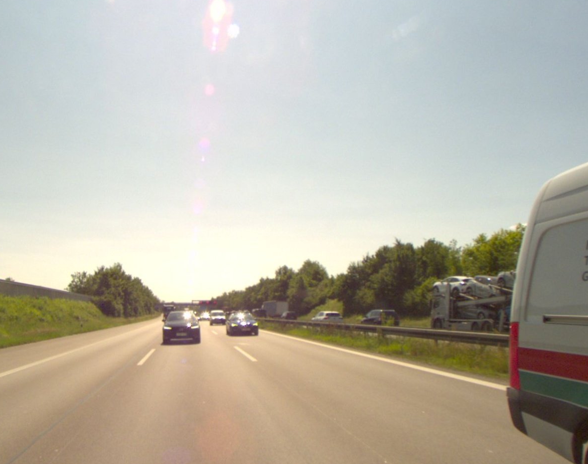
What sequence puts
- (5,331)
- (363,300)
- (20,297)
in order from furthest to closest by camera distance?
(363,300) → (20,297) → (5,331)

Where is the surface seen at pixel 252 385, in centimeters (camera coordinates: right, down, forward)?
(-96, 335, 963)

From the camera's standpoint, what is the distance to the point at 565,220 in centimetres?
410

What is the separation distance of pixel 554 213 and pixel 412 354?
2.31 m

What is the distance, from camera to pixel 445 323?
209 inches

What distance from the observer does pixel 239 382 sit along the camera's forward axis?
10013 millimetres

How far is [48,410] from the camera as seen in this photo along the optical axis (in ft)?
22.4

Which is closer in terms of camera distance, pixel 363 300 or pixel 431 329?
pixel 431 329

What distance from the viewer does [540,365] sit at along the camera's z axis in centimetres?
396

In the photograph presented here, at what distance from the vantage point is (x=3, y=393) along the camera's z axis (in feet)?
27.3

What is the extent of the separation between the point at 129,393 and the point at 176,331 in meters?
12.8

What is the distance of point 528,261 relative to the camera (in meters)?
4.32

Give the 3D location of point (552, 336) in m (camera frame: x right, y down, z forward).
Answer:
(1.87, 0.84, 3.91)

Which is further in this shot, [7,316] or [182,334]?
[7,316]

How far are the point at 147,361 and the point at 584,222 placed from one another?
1322cm

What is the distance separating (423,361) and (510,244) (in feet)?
5.42

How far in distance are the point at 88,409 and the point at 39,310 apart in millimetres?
43083

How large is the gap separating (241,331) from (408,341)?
83.9 ft

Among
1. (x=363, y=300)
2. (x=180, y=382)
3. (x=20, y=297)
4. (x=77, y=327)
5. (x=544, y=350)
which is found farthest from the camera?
(x=363, y=300)

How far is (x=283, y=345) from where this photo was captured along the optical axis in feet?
67.5

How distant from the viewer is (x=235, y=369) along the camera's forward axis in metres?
12.3

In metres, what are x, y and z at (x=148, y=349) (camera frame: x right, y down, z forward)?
(-6.69, 5.23, 19.13)

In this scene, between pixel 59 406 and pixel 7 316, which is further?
pixel 7 316
